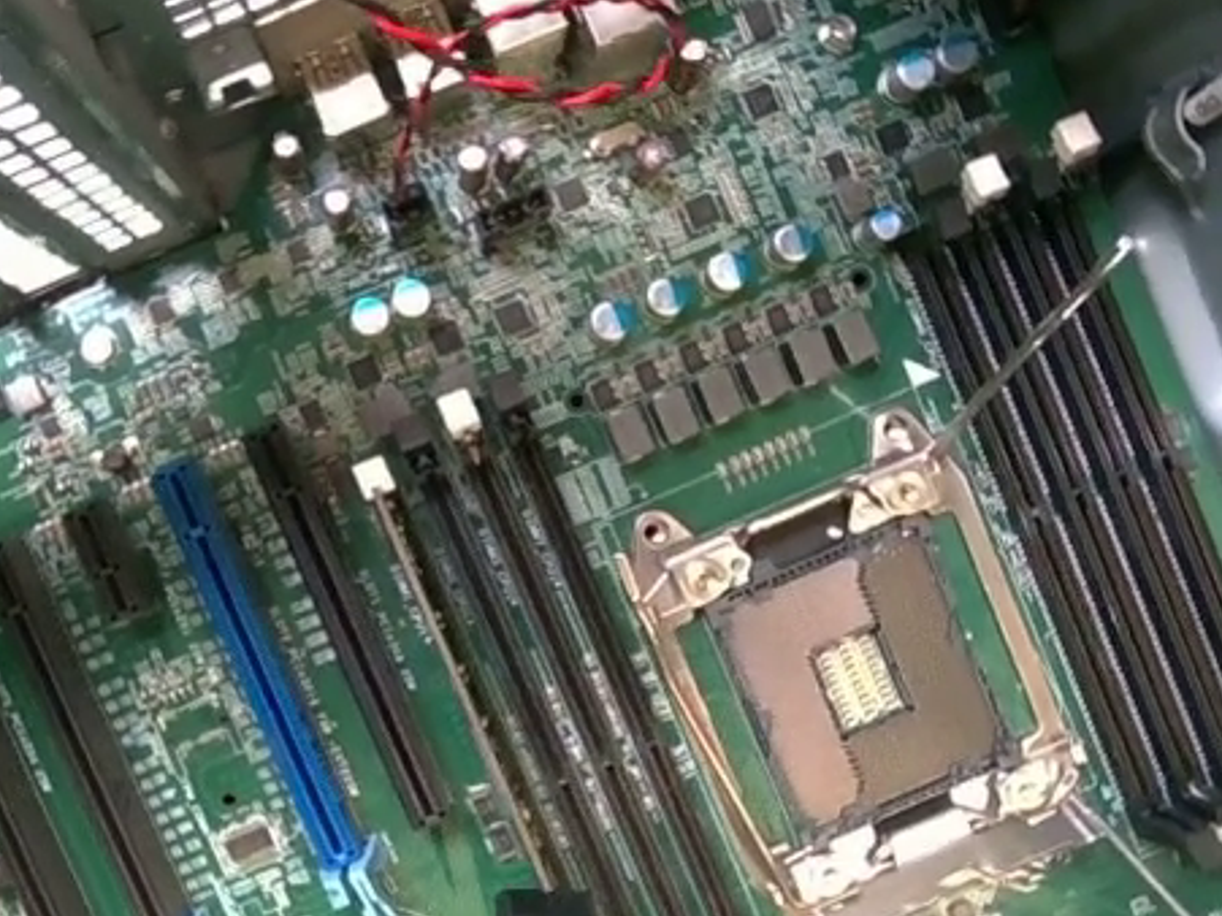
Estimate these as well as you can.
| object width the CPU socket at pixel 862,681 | 78 mm |
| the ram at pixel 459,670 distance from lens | 229 mm |
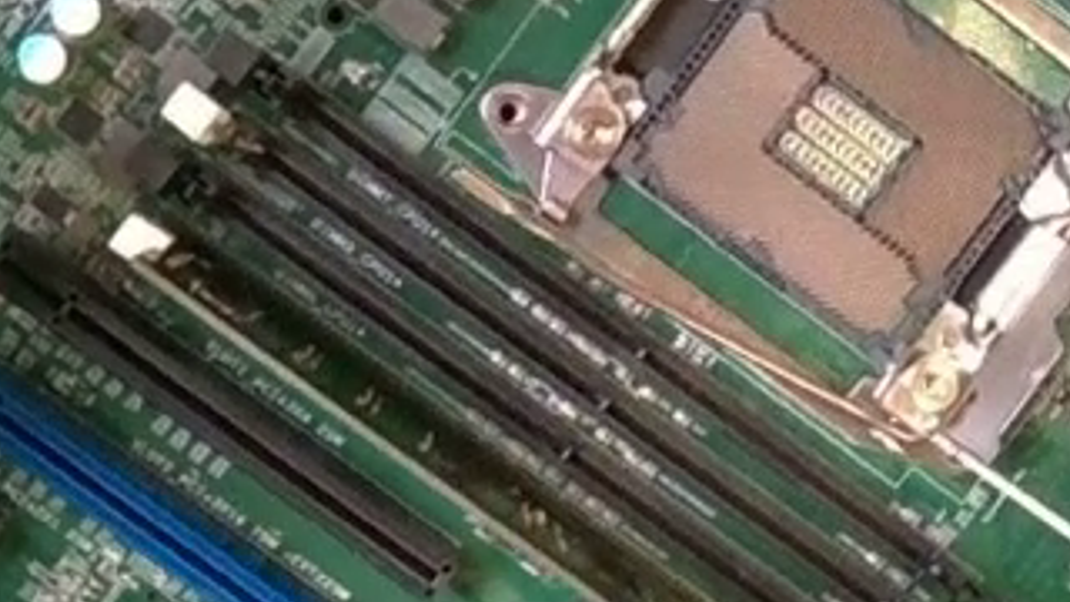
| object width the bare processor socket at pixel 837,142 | 58 mm |
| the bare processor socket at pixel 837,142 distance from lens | 219 mm |
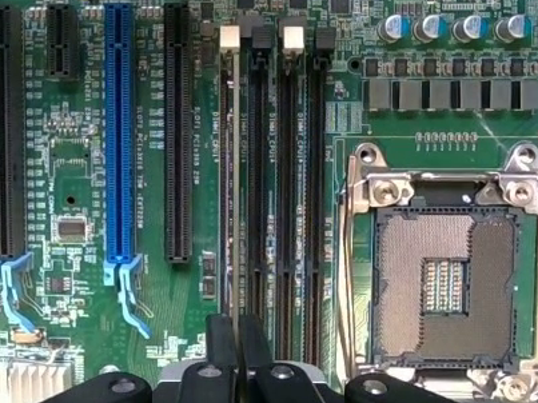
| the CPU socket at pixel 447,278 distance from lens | 188 mm |
